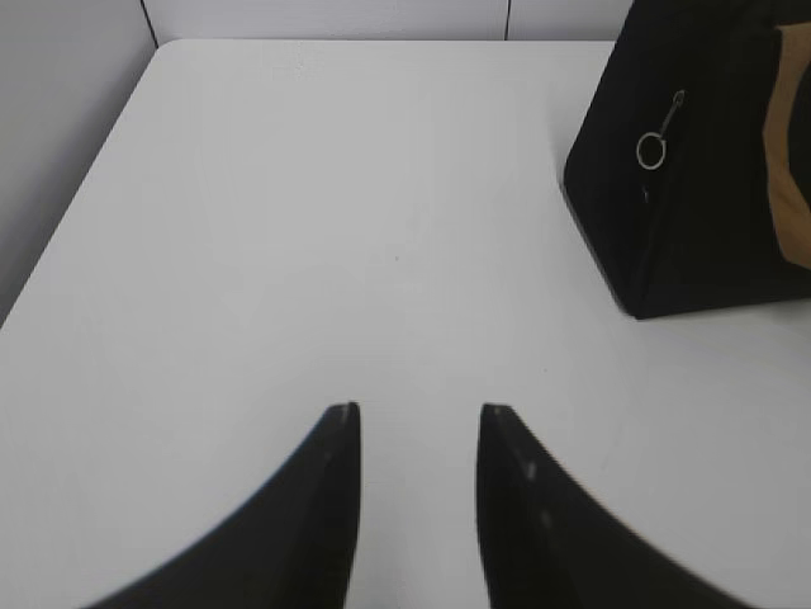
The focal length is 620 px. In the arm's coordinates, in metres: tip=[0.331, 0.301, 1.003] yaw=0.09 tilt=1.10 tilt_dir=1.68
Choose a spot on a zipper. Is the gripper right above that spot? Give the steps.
Zipper: pixel (653, 152)
Spot straight below the gripper: below the image
Gap right in the image ≈ 0.129 m
Gap up in the image ≈ 0.225 m
Image right, in the arm's axes = (cos(yaw), sin(yaw)) = (cos(0.09), sin(0.09)) = (0.996, 0.090)
Image up, in the arm's axes = (-sin(yaw), cos(yaw)) = (-0.090, 0.996)
Move = gap right × image right + gap up × image up = 0.129 × (0.996, 0.090) + 0.225 × (-0.090, 0.996) = (0.108, 0.236) m
New position = tip + move = (0.331, 0.301) + (0.108, 0.236) = (0.439, 0.537) m
Length of the move = √(0.108² + 0.236²) = 0.260 m
Lined up (within 0.02 m)? 0.260 ≥ 0.02, so no
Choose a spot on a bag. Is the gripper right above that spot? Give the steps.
Bag: pixel (710, 176)
Spot straight below the gripper: below the image
Gap right in the image ≈ 0.148 m
Gap up in the image ≈ 0.196 m
Image right, in the arm's axes = (cos(yaw), sin(yaw)) = (cos(0.09), sin(0.09)) = (0.996, 0.090)
Image up, in the arm's axes = (-sin(yaw), cos(yaw)) = (-0.090, 0.996)
Move = gap right × image right + gap up × image up = 0.148 × (0.996, 0.090) + 0.196 × (-0.090, 0.996) = (0.130, 0.209) m
New position = tip + move = (0.331, 0.301) + (0.130, 0.209) = (0.461, 0.510) m
Length of the move = √(0.130² + 0.209²) = 0.246 m
Lined up (within 0.02 m)? 0.246 ≥ 0.02, so no
